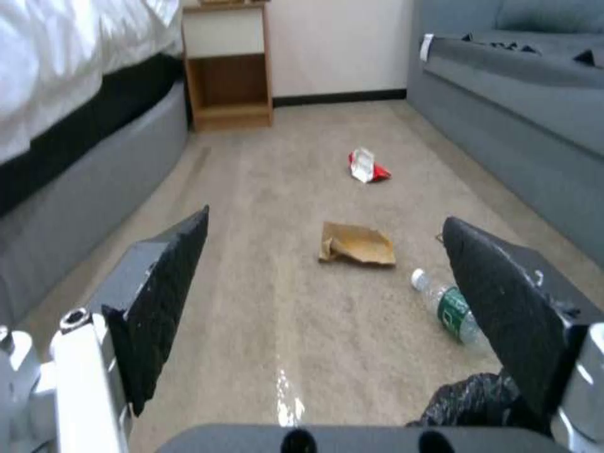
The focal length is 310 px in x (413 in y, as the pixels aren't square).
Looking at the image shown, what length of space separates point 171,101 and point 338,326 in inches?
40.37

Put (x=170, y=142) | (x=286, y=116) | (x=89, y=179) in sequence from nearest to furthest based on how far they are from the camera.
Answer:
(x=89, y=179) → (x=170, y=142) → (x=286, y=116)

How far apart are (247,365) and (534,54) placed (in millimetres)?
998

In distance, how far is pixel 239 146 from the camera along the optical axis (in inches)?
55.05

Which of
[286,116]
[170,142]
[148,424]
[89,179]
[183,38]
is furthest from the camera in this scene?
[286,116]

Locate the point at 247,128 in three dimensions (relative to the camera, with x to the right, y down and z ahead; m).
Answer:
(-0.293, -0.379, 1.592)

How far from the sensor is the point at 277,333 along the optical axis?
61.3 cm

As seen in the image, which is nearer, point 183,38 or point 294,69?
point 183,38

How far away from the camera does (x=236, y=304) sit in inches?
26.60

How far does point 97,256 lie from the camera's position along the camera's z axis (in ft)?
2.677

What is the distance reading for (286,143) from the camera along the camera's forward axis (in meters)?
1.403

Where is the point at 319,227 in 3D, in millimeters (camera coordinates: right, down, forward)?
(43, 4, 885)

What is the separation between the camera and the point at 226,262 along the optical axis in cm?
78.8

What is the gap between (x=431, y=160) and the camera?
3.934 ft

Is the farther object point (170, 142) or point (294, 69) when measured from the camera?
point (294, 69)

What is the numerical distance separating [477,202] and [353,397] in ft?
2.275

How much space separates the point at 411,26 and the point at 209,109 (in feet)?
3.888

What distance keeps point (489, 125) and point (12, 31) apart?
49.80 inches

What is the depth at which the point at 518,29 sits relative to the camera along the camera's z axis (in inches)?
57.00

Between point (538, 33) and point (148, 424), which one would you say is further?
point (538, 33)

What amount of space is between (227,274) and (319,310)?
0.244 meters

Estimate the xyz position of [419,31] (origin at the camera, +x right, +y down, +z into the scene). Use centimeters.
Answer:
(61.6, -78.0, 164.6)

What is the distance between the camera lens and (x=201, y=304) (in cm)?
68.0
